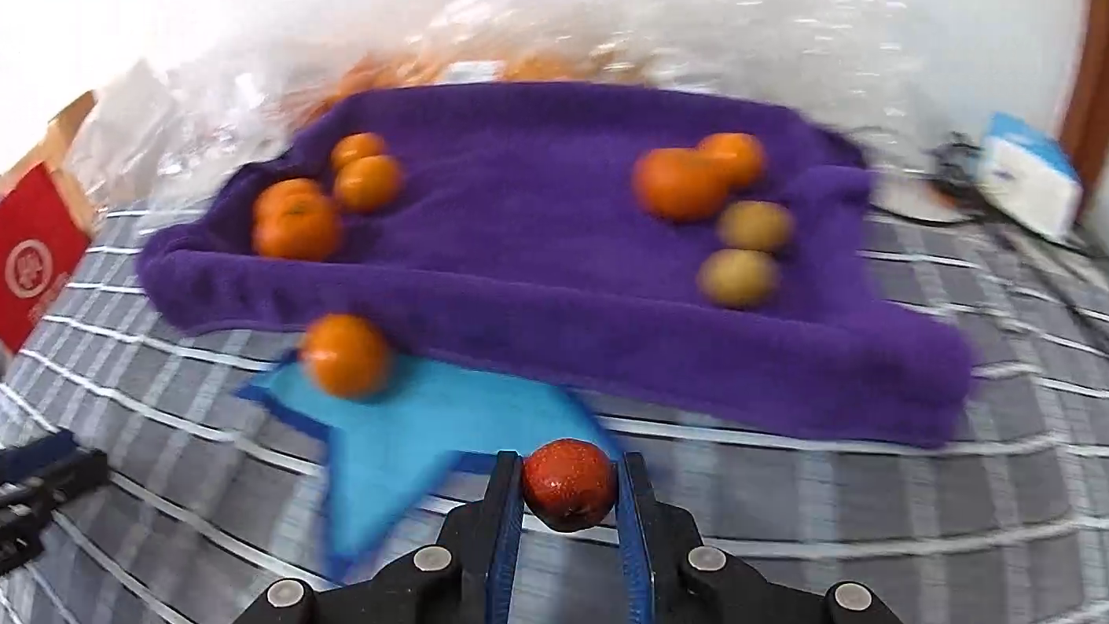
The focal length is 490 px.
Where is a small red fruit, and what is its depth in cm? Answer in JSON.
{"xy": [568, 493], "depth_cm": 10.8}
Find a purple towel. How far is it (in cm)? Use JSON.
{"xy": [529, 250], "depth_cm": 21.7}
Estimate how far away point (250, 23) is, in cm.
40.4
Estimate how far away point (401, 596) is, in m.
0.07
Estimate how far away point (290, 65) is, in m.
0.33
